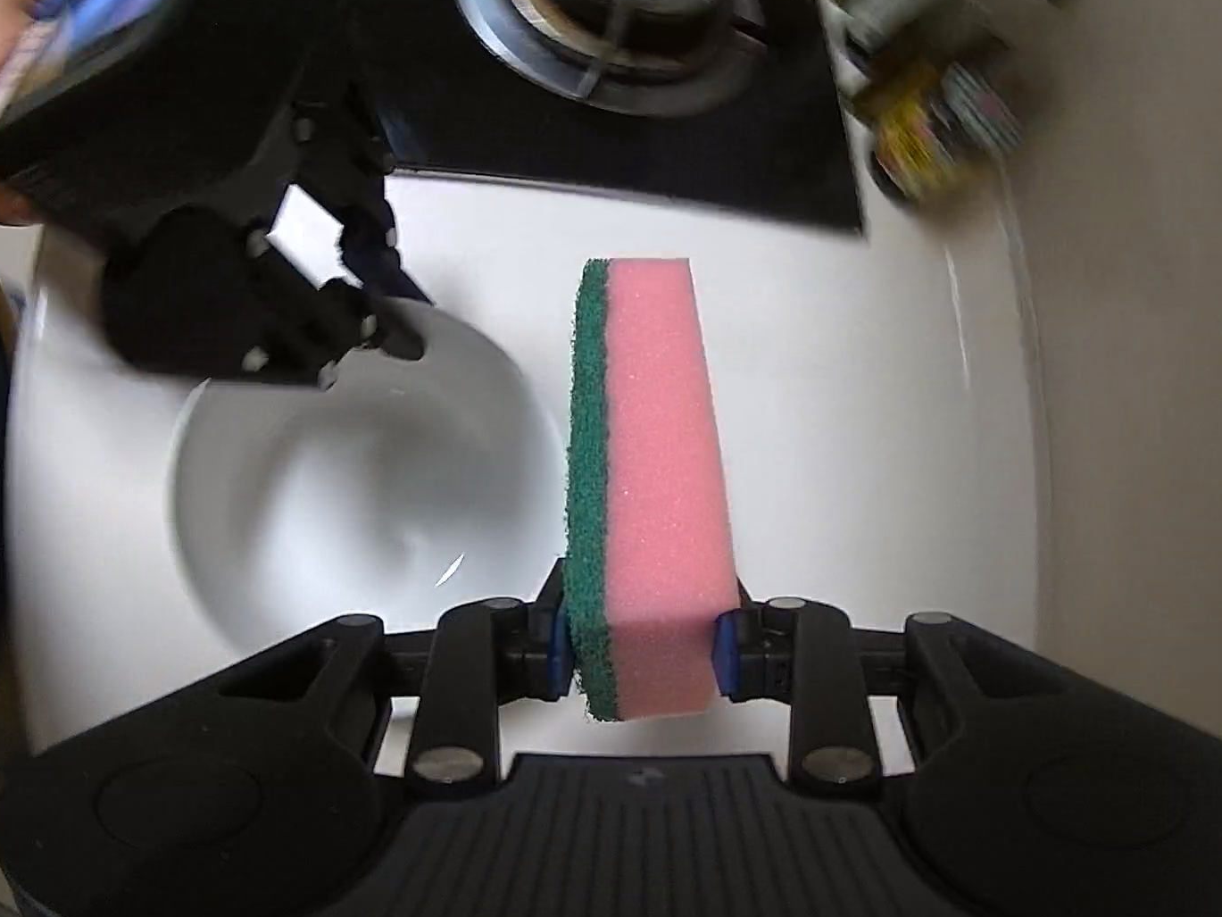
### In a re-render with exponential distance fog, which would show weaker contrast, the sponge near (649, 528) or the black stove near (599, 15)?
the black stove

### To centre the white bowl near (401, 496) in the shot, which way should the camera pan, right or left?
left

